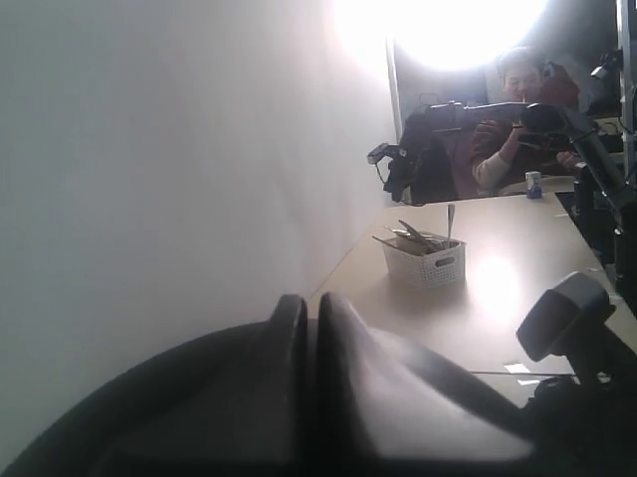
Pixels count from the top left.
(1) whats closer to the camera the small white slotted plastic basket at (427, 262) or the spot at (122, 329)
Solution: The spot at (122, 329)
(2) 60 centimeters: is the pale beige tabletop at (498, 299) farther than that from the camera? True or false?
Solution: True
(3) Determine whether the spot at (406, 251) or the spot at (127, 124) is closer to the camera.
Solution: The spot at (127, 124)
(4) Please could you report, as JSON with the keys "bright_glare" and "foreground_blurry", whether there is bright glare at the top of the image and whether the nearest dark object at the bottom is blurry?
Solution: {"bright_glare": true, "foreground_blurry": true}
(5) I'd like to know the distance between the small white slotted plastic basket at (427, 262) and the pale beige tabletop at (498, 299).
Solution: 15.4 centimeters
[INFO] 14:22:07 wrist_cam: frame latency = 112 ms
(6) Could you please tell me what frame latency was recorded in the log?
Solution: The recorded frame latency was 112 ms.
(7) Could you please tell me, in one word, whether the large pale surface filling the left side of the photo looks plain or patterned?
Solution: Plain
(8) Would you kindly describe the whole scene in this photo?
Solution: A pale tabletop holds a white basket with several long, thin items sticking out of it, and dark robotic arms reach in from the right. A person is visible in the background beyond the table. The dark, blurry shape of the gripper fills the bottom of the view, and a plain pale surface takes up the left side.
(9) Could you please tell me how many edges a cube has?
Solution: A cube has 12 edges.
